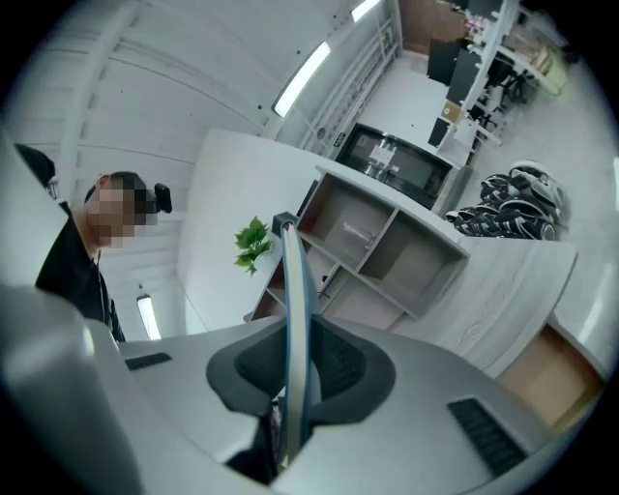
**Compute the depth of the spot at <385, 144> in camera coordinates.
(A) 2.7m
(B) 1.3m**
(A)

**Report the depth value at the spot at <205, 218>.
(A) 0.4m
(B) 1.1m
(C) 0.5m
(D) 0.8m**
(B)

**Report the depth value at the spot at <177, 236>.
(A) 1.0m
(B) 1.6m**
(B)

